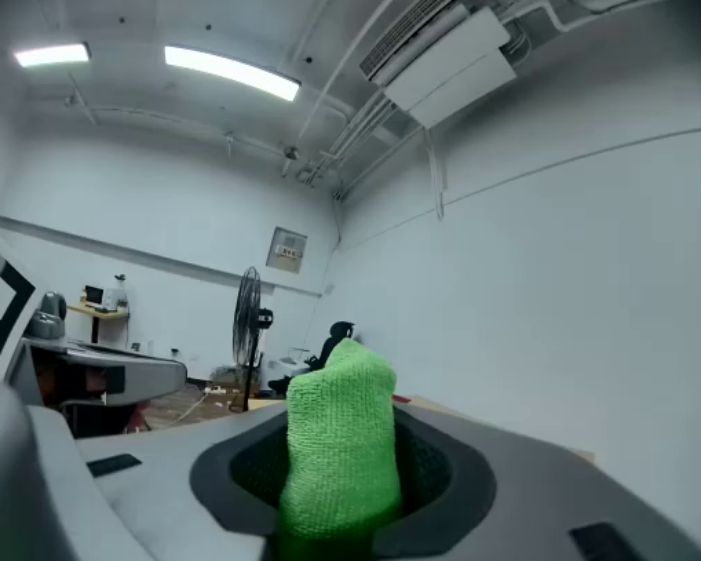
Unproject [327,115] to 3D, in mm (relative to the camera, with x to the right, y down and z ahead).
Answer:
(-243, -1801, 1991)

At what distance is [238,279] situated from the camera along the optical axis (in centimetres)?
248.0

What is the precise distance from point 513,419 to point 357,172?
2996mm

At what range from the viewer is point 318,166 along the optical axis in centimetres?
254.5

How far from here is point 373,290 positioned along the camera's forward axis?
6.584 ft

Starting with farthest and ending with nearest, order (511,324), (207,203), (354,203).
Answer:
(354,203) → (207,203) → (511,324)

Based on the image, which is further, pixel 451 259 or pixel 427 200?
pixel 427 200

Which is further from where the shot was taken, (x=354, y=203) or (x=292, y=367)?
(x=354, y=203)

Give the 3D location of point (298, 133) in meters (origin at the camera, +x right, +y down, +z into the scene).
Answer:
(-0.607, -1.763, 2.222)

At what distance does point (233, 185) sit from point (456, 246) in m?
2.686

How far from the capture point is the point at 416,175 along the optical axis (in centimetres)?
186.9

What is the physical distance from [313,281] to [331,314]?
55.8 centimetres

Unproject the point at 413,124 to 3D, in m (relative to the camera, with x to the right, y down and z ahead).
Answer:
(0.662, -1.645, 1.927)

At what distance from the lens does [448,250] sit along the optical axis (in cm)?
139.0

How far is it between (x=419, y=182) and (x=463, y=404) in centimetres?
178.7

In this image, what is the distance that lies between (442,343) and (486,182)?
110.9cm

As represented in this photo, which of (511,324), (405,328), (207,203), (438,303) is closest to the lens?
(511,324)

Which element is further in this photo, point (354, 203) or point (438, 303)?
point (354, 203)

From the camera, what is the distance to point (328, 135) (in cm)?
226.7

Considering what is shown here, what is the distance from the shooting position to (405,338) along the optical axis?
1.500 m

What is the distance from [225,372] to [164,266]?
4.889 ft

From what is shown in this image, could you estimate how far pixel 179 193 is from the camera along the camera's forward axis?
6.926 feet

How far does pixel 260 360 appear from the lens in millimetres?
2409
